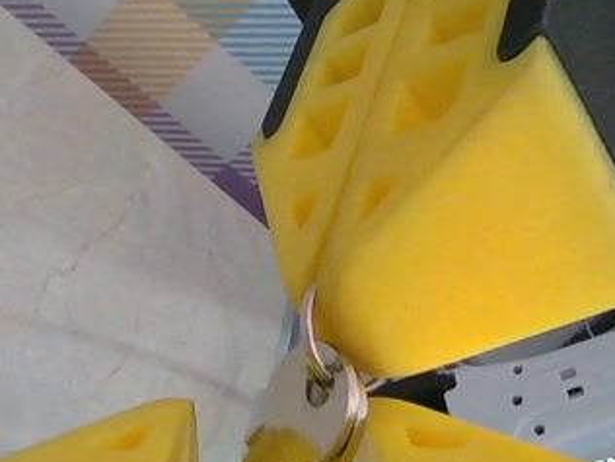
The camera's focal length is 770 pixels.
Q: The point at 53,388 and the point at 596,221: which one is nearer to the camera? Tell me briefly.
A: Should be the point at 596,221.
Q: hey which is further back, the point at 329,338 or the point at 246,336
Tell me briefly.
A: The point at 246,336, by depth.
Q: If I'm looking through this camera, how far away is the point at 131,404? Answer in a sentence.
A: The point at 131,404 sits about 47.8 centimeters away.
